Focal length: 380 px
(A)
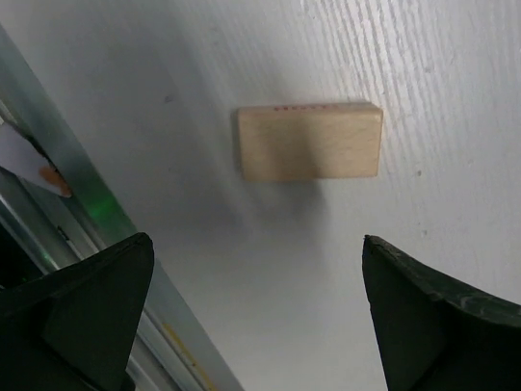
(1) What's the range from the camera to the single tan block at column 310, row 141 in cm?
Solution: 16
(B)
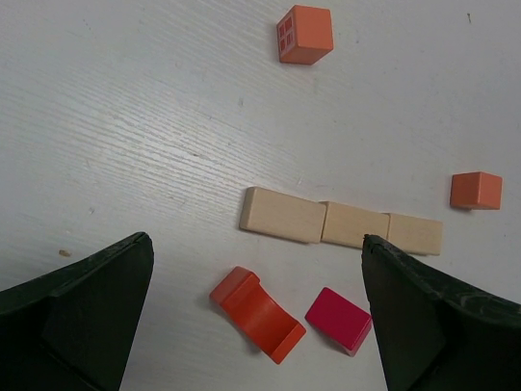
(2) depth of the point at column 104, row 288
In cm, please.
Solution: 11
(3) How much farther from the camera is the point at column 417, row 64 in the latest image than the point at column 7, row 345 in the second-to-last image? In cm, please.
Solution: 27
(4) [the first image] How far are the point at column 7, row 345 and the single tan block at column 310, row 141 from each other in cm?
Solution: 12
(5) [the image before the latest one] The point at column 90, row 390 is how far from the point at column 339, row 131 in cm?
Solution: 13
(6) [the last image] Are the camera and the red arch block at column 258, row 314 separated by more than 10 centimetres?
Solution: Yes.
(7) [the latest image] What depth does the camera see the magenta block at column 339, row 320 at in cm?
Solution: 28
